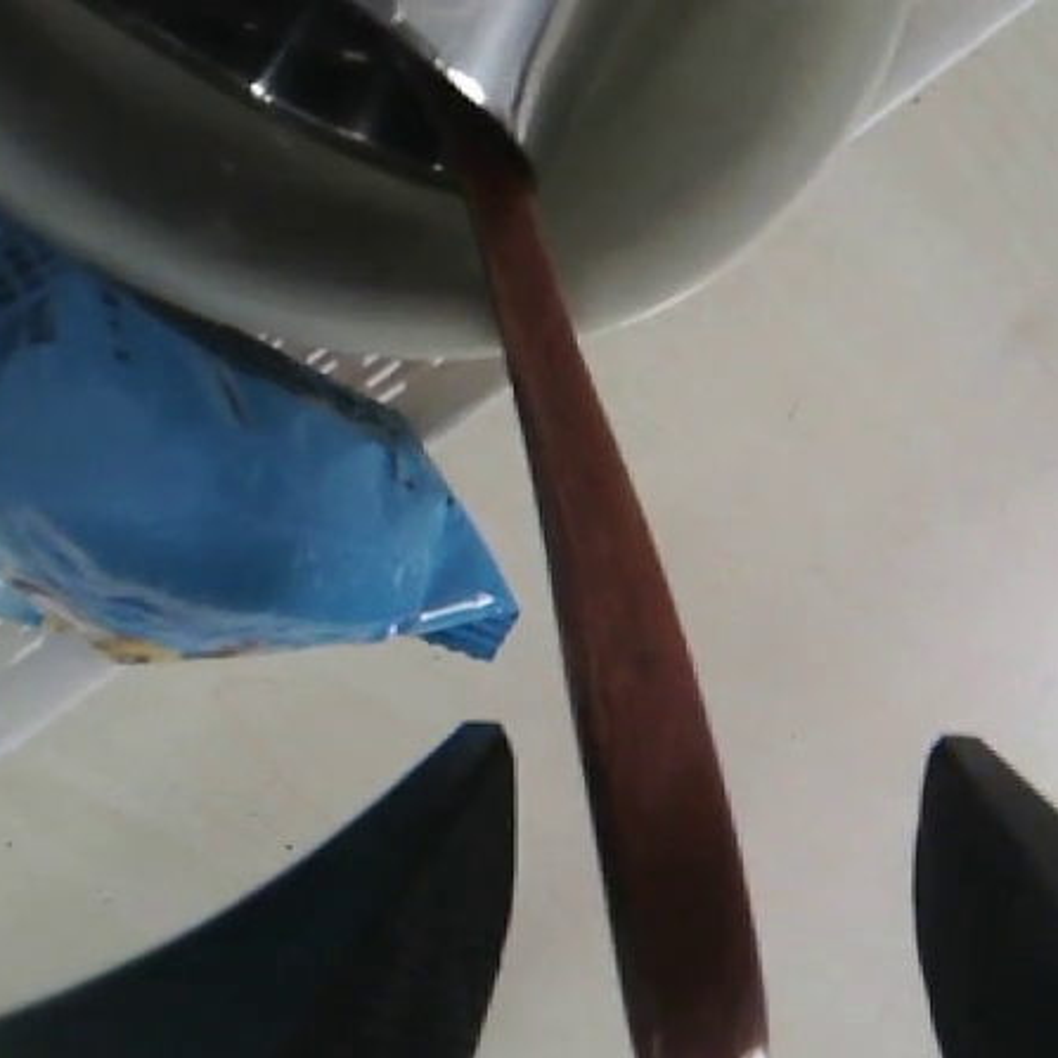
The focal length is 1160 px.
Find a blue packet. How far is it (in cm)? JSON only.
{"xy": [173, 498], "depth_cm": 11.0}
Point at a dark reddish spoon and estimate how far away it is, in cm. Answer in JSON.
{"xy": [621, 711], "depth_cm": 11.5}
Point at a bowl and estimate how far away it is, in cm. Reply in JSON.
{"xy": [644, 214], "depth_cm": 13.9}
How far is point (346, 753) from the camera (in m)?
0.28
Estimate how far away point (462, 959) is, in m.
0.10
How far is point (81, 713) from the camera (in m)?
0.26
